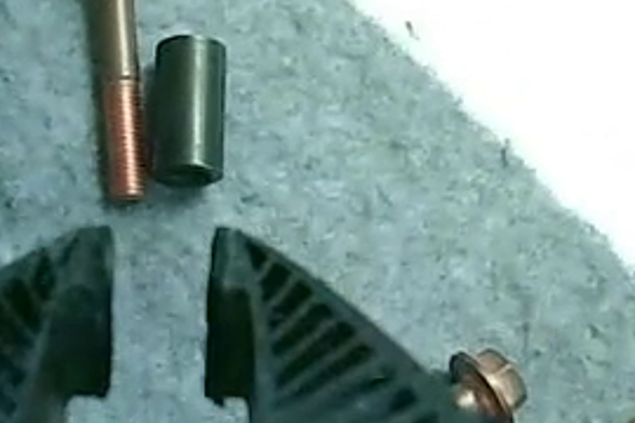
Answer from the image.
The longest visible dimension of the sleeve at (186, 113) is 1.4 in.
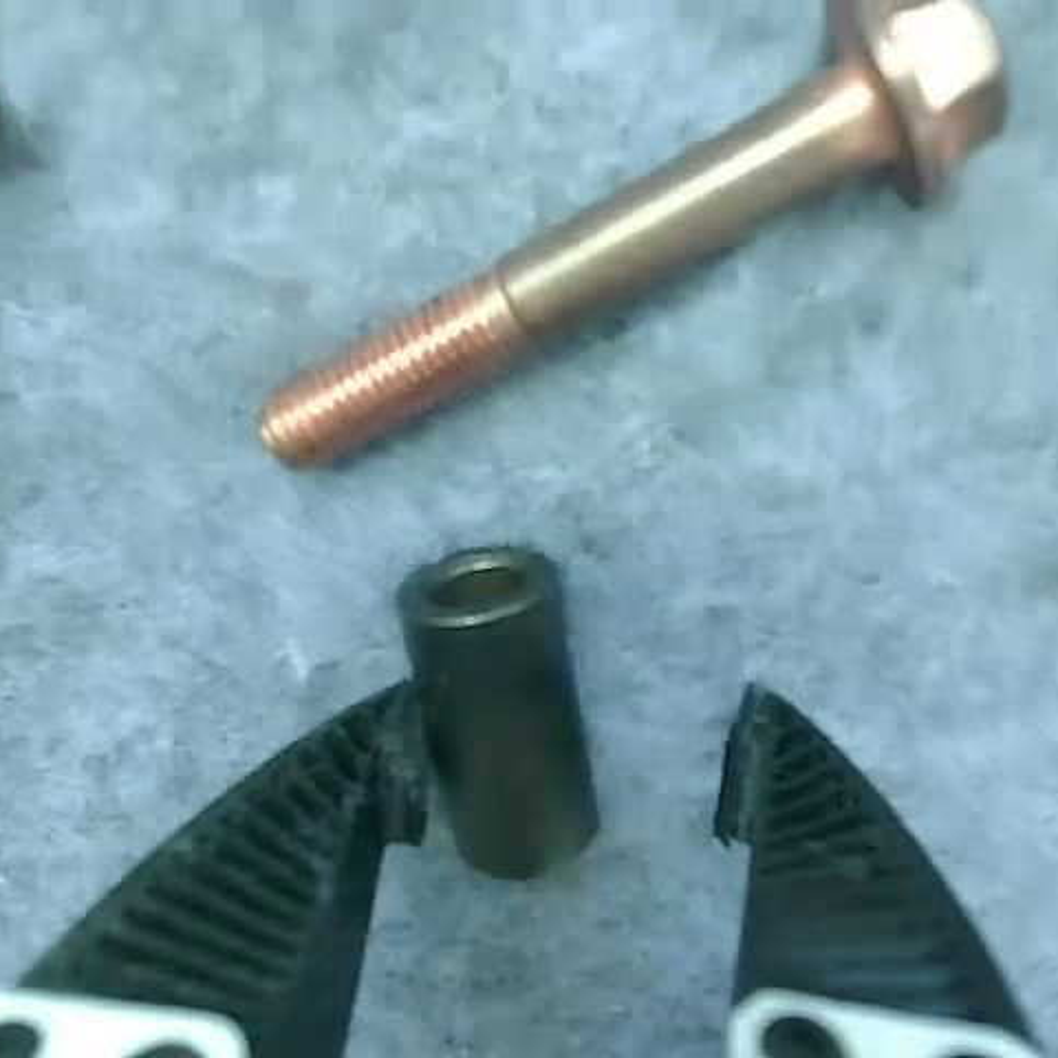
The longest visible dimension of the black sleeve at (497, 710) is 1.5 in.
